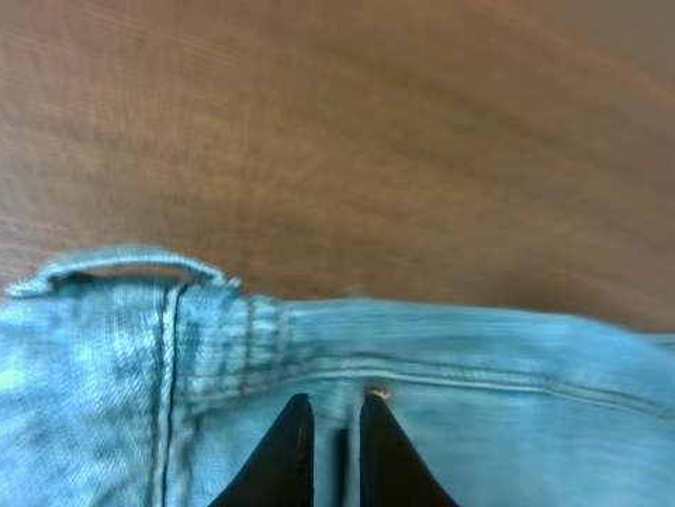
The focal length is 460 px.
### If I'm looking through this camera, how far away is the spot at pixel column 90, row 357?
The spot at pixel column 90, row 357 has a depth from the camera of 147 millimetres.

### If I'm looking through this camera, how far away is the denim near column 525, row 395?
The denim near column 525, row 395 has a depth from the camera of 204 millimetres.

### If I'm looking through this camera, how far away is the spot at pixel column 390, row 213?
The spot at pixel column 390, row 213 has a depth from the camera of 205 millimetres.

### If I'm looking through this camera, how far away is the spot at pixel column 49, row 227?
The spot at pixel column 49, row 227 has a depth from the camera of 155 millimetres.

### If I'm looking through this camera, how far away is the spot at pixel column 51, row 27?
The spot at pixel column 51, row 27 has a depth from the camera of 174 millimetres.

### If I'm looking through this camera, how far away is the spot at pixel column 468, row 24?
The spot at pixel column 468, row 24 has a depth from the camera of 257 millimetres.

